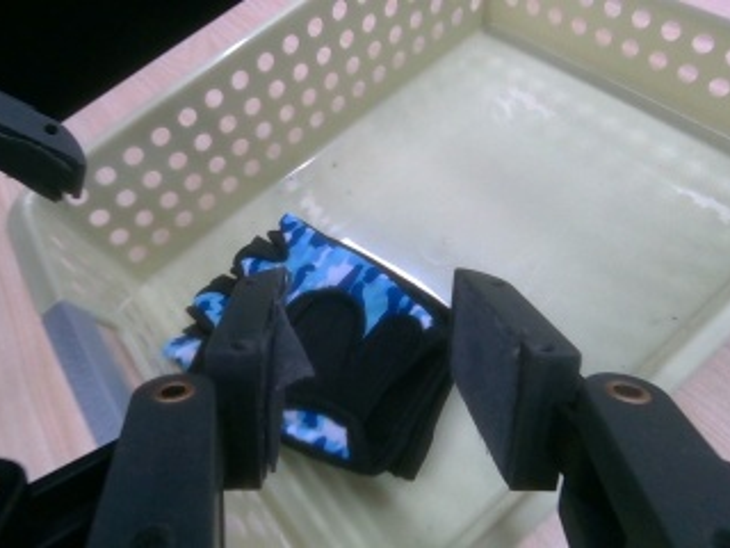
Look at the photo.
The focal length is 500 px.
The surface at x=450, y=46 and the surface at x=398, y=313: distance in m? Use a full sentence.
As the crow flies, the surface at x=450, y=46 to the surface at x=398, y=313 is 0.19 metres.
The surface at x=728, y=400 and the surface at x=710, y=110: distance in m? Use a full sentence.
As the crow flies, the surface at x=728, y=400 to the surface at x=710, y=110 is 0.14 metres.
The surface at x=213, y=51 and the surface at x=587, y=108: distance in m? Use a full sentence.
As the crow flies, the surface at x=213, y=51 to the surface at x=587, y=108 is 0.25 metres.
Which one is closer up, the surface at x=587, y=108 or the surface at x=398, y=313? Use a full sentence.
In the comparison between the surface at x=587, y=108 and the surface at x=398, y=313, the closer to the camera is the surface at x=398, y=313.
